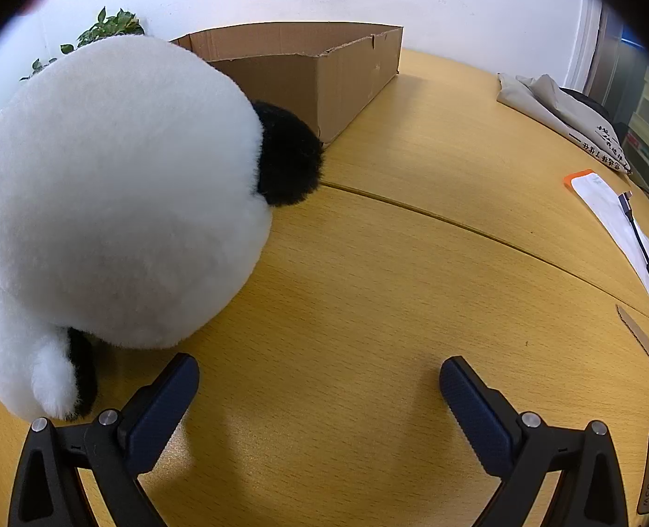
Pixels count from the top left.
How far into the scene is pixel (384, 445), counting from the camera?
9.3 centimetres
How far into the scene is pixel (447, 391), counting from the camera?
9.8 centimetres
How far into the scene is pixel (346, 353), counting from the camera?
11.7 centimetres
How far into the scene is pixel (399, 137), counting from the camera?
23.4 centimetres
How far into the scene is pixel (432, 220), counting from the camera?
16.8 centimetres
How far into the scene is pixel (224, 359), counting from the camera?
11.4 centimetres
